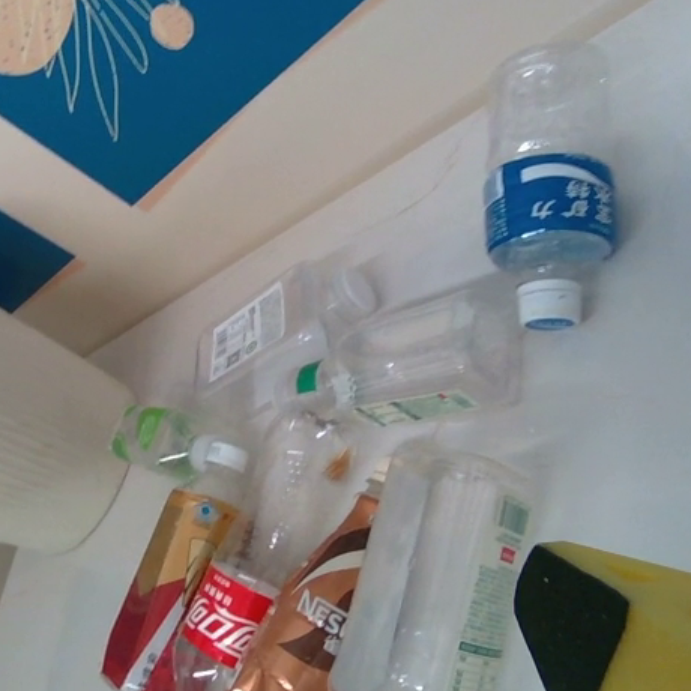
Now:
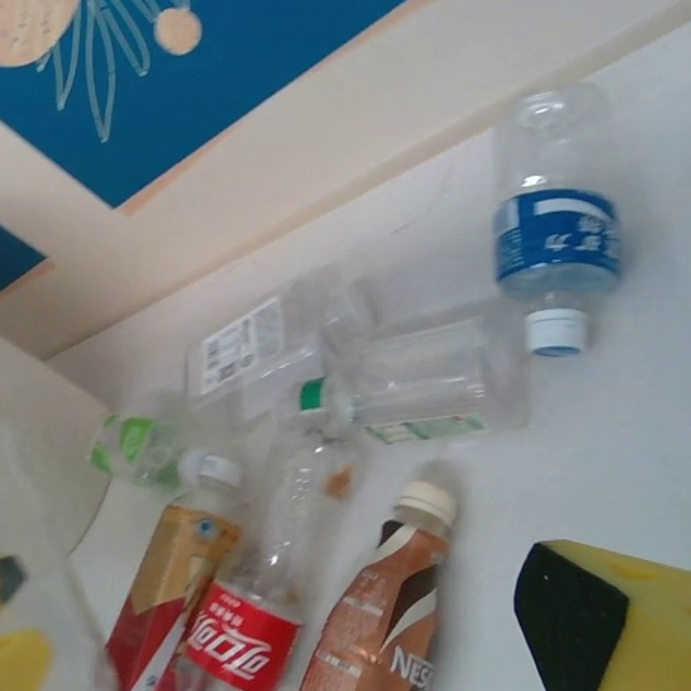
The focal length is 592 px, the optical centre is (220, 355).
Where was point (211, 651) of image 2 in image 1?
[202, 629]
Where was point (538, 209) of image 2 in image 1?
[525, 176]
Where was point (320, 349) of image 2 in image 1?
[320, 333]
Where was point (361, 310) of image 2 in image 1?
[361, 292]
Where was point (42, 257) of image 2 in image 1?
[71, 256]
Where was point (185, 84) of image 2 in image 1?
[185, 78]
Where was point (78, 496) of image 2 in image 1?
[104, 485]
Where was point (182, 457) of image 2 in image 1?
[192, 444]
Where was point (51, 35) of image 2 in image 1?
[54, 41]
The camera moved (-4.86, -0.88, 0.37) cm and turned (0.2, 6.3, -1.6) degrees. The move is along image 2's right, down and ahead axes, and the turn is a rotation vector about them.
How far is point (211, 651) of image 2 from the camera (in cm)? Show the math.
Same point in image 1: (202, 629)
Lens distortion: small
Without the rotation = (202, 629) rotated by (-0.2, -6.3, 1.6) degrees = (128, 633)
Disparity in x = 128 - 211 = -83 px
Pixels from centre = 128 - 220 = -92 px
Depth = (focal length * move right - pixels from centre * move ahead) / disparity = (592 * (-4.86) - (-92) * 0.37) / (-83) = (-2877.12 - (-34.04)) / (-83) = -2843.08 / (-83) = 34.3 cm
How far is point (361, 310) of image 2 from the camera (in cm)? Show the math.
Same point in image 1: (361, 292)
Lens distortion: small
Without the rotation = (361, 292) rotated by (-0.2, -6.3, 1.6) degrees = (295, 298)
Disparity in x = 295 - 361 = -66 px
Pixels from centre = 295 - 220 = 75 px
Depth = (focal length * move right - pixels from centre * move ahead) / disparity = (592 * (-4.86) - 75 * 0.37) / (-66) = (-2877.12 - 27.75) / (-66) = -2904.87 / (-66) = 44.0 cm
